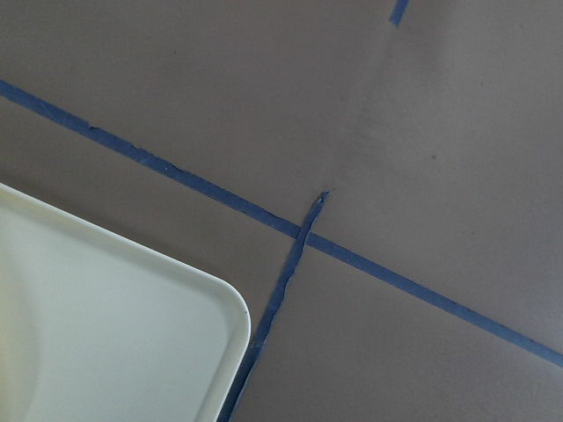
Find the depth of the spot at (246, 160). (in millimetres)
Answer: 304 millimetres
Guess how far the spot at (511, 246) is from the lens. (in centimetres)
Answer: 35.5 centimetres
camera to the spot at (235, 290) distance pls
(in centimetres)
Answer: 27.6 centimetres
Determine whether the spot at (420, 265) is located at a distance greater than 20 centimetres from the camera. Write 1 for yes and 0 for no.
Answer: 1
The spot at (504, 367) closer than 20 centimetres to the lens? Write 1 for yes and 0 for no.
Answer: 0
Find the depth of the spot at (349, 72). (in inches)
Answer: 13.4 inches
